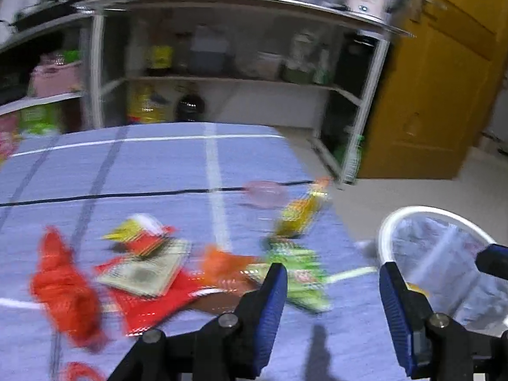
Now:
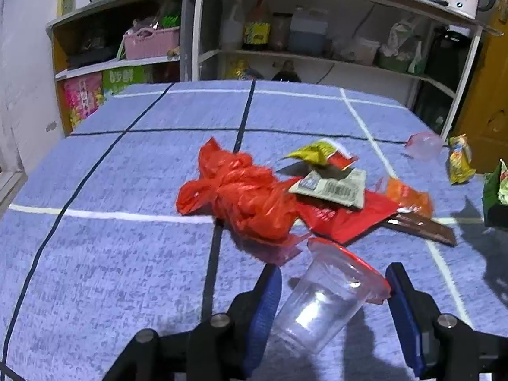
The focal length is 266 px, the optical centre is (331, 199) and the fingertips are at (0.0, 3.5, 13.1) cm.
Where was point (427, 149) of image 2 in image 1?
[268, 198]
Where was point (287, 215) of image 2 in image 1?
[81, 316]
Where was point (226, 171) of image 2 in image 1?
[43, 272]
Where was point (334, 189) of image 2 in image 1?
[139, 274]
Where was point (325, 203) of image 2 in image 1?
[129, 291]
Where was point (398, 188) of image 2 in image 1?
[215, 259]
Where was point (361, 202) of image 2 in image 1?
[162, 287]
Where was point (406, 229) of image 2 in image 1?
[211, 311]
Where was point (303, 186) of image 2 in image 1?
[111, 274]
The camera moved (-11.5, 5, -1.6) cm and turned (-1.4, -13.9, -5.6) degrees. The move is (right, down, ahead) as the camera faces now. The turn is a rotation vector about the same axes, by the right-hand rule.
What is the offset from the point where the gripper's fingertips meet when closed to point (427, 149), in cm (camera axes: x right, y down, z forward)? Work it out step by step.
Match in image 1: (268, 198)
Lens distortion: too large to triangulate
Estimated depth ≈ 30.7 cm
Right of the camera ≈ 11.8 cm
Down from the camera ≈ -6.2 cm
From the fingertips = (right, down, depth) - fingertips = (11.8, -6.2, 30.7) - (0.0, 3.5, 13.1) = (11.8, -9.7, 17.6) cm
Between the fingers? no
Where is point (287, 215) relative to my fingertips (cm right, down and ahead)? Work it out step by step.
Match in image 1: (81, 316)
Lens distortion: too large to triangulate
Estimated depth ≈ 15.2 cm
Right of the camera = (x - centre x) * depth / focal length = (287 - 331) * 15.2 / 266 = -2.5 cm
Down from the camera = (y - centre y) * depth / focal length = (215 - 199) * 15.2 / 266 = 0.9 cm
From the fingertips = (right, down, depth) - fingertips = (-2.5, 0.9, 15.2) - (0.0, 3.5, 13.1) = (-2.5, -2.6, 2.1) cm
Between the fingers? no
